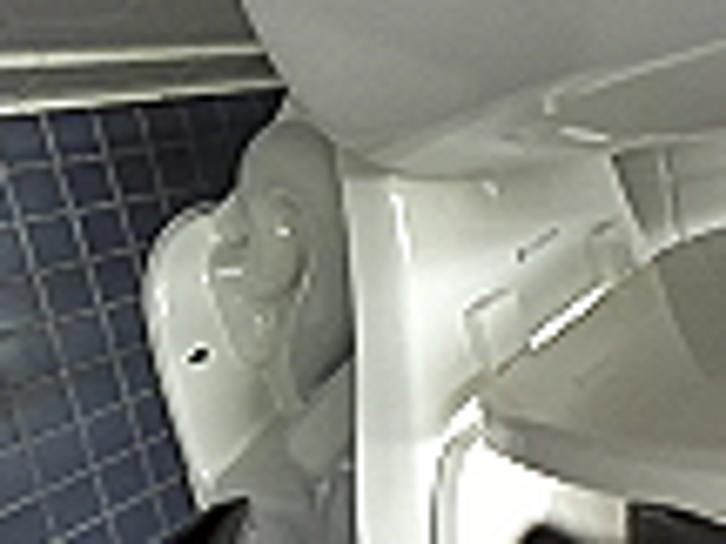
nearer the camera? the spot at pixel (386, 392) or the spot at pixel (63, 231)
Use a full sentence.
Comparing the spot at pixel (386, 392) with the spot at pixel (63, 231), the nearer to the camera is the spot at pixel (386, 392).

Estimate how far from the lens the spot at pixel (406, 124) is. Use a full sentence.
Measured from the camera, the spot at pixel (406, 124) is 10.5in away.

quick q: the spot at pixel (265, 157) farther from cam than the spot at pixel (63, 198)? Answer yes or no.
no

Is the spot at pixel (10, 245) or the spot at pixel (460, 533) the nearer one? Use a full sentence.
Between the spot at pixel (460, 533) and the spot at pixel (10, 245), the nearer to the camera turns out to be the spot at pixel (460, 533).

